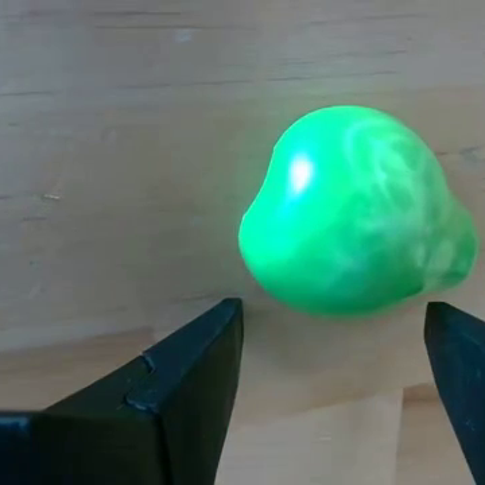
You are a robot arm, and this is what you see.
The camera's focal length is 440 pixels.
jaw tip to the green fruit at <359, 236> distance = 0.036 m
